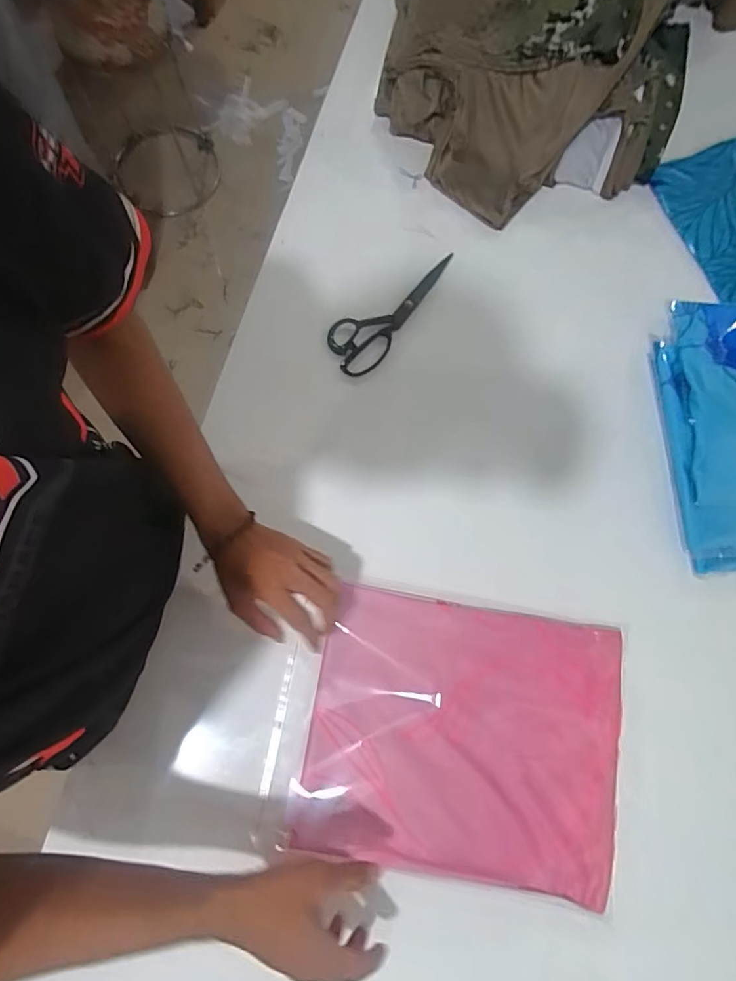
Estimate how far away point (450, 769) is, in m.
0.523
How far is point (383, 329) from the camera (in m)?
0.651
